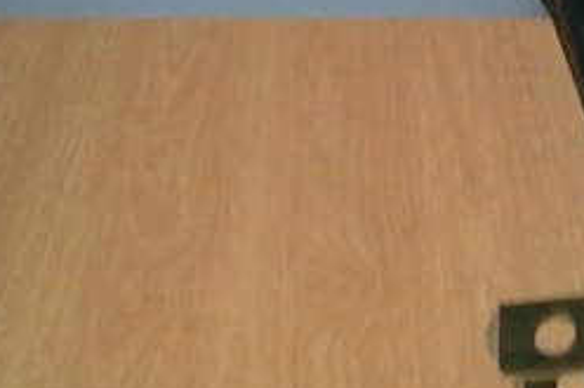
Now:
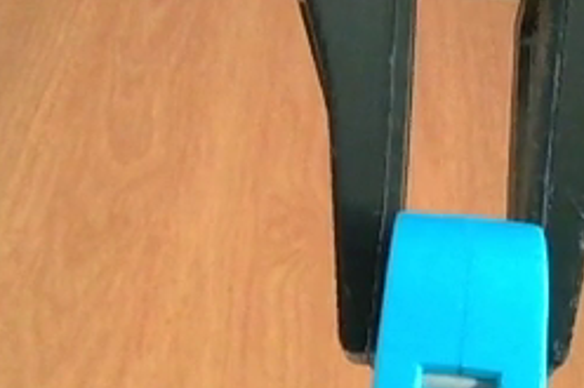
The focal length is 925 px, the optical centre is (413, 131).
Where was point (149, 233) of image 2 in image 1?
[185, 310]
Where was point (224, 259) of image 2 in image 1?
[266, 329]
